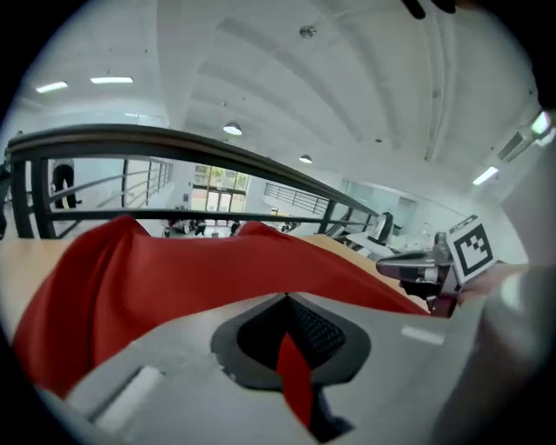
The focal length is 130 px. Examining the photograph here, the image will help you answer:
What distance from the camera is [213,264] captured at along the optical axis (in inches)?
8.82

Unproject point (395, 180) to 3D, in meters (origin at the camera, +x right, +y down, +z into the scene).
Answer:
(4.355, -1.835, 3.998)

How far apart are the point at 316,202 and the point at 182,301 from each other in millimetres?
6337

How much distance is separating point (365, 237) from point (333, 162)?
554.2 cm

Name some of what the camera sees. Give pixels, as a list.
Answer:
- cloth (290, 370)

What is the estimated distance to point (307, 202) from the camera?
21.074 feet

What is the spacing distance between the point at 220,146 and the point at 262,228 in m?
0.291

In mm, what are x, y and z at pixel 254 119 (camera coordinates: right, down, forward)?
(-1071, -4010, 3995)

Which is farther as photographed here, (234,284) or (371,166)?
(371,166)

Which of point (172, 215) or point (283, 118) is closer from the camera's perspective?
point (172, 215)

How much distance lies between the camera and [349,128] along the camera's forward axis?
3.503m

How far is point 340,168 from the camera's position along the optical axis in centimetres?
518.8

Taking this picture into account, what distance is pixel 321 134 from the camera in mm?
4349

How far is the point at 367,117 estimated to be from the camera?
2.711m

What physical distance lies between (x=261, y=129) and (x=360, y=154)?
4.117m

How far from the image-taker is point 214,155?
0.335 meters

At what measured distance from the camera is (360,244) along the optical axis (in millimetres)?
689

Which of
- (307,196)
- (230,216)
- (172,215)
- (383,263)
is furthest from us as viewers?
(307,196)
